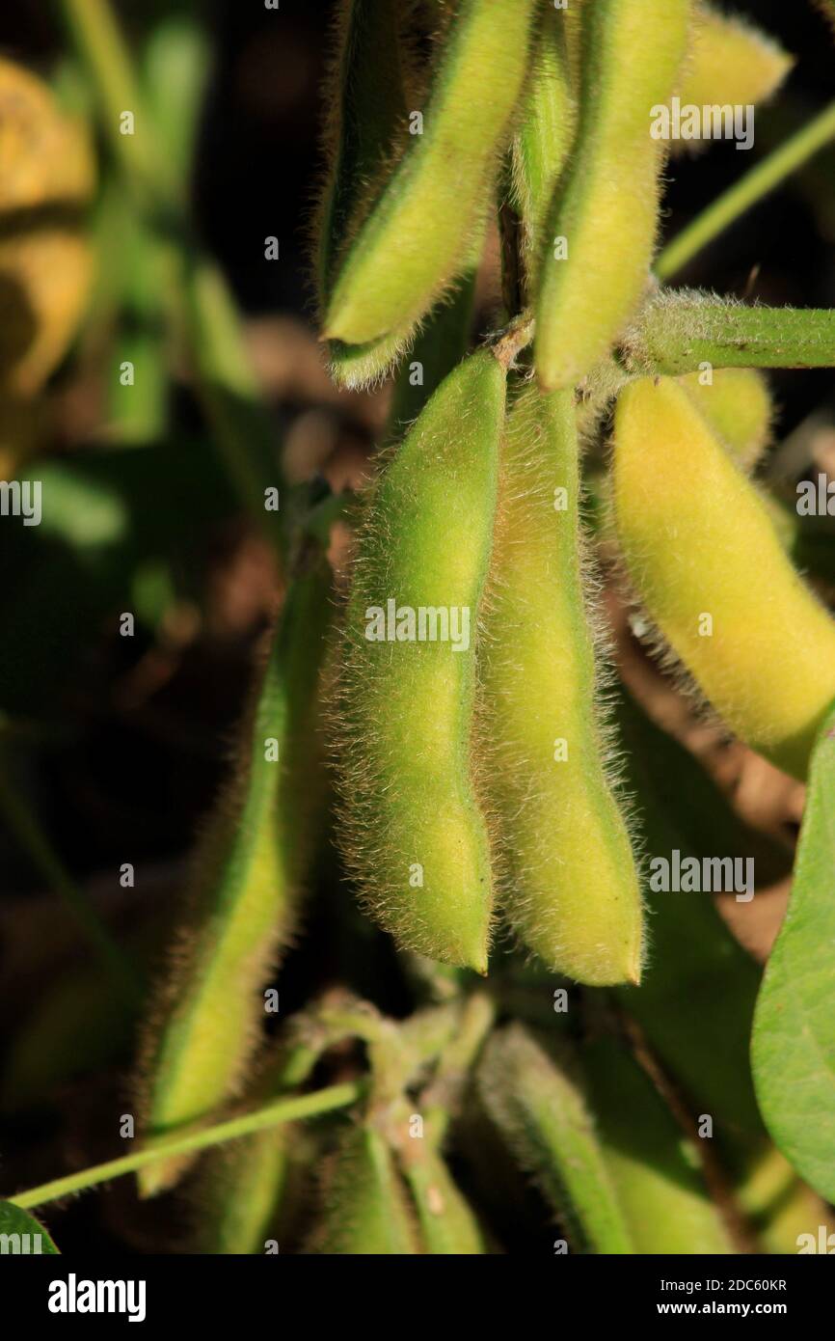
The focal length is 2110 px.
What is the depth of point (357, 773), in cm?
14.9
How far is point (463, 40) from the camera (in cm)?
13.8
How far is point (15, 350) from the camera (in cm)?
21.9
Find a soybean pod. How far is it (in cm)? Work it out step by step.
Pixel: (241, 889)
Edges: (155, 1190), (322, 573)
Span in pixels = sqrt((322 - 155)**2 + (1190 - 573)**2) = 639 px
True span ~ 5.1 cm
Depth = focal length * true span / span in pixels = 2110 * 5.1 / 639 = 16.8 cm
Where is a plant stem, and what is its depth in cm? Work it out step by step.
Pixel: (198, 1141)
Edges: (13, 1203), (361, 1085)
Span in pixels = sqrt((361 - 13)**2 + (1203 - 1085)**2) = 367 px
True span ~ 2.9 cm
Depth = focal length * true span / span in pixels = 2110 * 2.9 / 367 = 16.7 cm
